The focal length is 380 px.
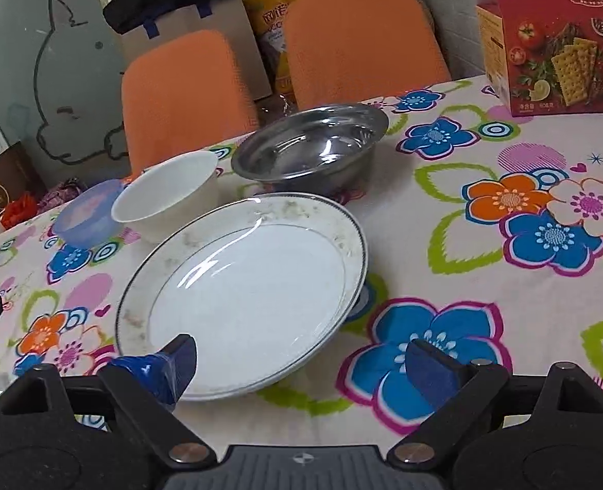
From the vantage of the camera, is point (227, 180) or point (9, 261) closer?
point (227, 180)

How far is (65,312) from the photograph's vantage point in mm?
327

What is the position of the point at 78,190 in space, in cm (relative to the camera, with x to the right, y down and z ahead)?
(-99.4, -24.3, 149.9)

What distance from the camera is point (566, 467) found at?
4.3cm

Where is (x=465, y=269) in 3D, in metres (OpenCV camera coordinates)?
(0.104, 0.015, 0.230)

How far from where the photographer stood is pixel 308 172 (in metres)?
0.299

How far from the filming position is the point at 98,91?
4.503ft

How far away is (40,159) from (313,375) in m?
1.906

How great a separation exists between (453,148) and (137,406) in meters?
0.352

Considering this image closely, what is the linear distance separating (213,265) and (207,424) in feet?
0.448

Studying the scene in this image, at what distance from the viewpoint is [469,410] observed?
0.225 ft

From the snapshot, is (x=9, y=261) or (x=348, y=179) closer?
(x=348, y=179)

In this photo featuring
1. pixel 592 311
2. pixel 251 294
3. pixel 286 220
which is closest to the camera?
pixel 592 311

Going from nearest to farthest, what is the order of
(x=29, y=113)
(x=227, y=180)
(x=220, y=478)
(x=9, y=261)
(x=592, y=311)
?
1. (x=220, y=478)
2. (x=592, y=311)
3. (x=227, y=180)
4. (x=9, y=261)
5. (x=29, y=113)

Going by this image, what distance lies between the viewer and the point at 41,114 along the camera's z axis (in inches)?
54.98

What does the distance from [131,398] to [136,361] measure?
3.1 cm

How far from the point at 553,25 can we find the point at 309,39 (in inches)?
26.28

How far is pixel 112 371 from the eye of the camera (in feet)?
0.269

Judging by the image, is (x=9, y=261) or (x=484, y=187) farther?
(x=9, y=261)

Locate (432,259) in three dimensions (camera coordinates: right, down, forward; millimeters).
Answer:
(87, 9, 246)

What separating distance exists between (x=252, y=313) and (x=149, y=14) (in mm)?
1167

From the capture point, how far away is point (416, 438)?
6.0cm

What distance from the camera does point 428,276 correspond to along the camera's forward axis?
0.236m
